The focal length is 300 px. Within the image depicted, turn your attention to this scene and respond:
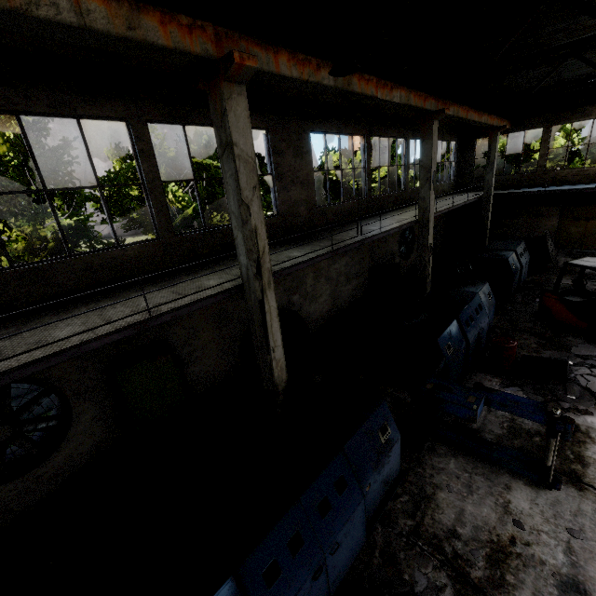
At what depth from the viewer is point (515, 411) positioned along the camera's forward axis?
5.48 metres

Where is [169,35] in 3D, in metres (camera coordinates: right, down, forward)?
(-1.76, -3.61, 4.11)

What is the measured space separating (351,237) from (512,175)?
1746 centimetres

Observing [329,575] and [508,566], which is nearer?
[329,575]

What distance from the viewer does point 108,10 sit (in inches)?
141

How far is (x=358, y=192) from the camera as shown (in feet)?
78.4

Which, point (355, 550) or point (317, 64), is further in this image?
point (317, 64)

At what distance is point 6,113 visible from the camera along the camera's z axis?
5184 millimetres

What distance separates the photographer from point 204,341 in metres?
8.73

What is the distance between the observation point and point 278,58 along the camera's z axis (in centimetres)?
546

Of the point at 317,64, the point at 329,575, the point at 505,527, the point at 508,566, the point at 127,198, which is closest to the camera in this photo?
the point at 329,575

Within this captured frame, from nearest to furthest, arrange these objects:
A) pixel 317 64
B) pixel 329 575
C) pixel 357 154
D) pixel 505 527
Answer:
pixel 329 575, pixel 505 527, pixel 317 64, pixel 357 154

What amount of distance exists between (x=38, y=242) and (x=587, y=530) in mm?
16622

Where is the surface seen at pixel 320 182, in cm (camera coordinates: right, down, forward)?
(194, -978, 2533)

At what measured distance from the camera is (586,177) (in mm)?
17875

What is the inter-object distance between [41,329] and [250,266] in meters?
3.68

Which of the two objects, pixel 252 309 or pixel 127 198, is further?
pixel 127 198

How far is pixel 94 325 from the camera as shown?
16.2ft

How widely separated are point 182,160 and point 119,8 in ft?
53.3

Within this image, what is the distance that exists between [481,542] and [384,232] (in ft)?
27.5

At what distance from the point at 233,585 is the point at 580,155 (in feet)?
166

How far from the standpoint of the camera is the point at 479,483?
5.86 meters

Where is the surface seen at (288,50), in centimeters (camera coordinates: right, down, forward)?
(-18, -464, 559)
